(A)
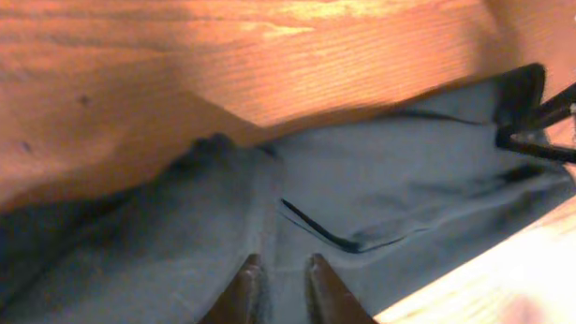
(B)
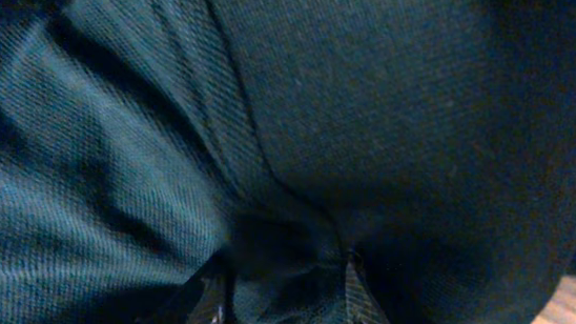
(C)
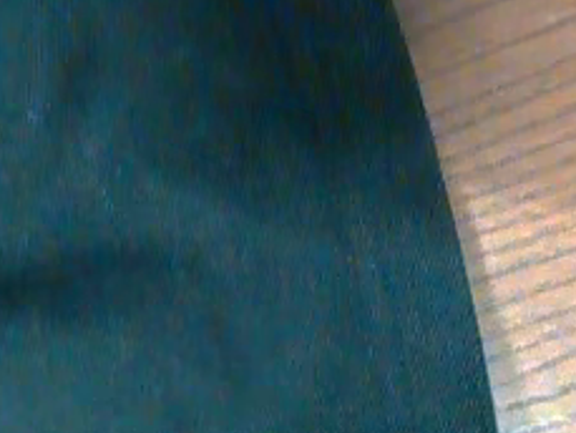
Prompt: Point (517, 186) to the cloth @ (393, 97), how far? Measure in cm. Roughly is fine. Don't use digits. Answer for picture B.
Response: four centimetres

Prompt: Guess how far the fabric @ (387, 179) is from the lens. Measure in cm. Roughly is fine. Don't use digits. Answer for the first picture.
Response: twenty-five centimetres

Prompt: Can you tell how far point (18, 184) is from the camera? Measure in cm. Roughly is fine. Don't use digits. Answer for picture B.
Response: nine centimetres

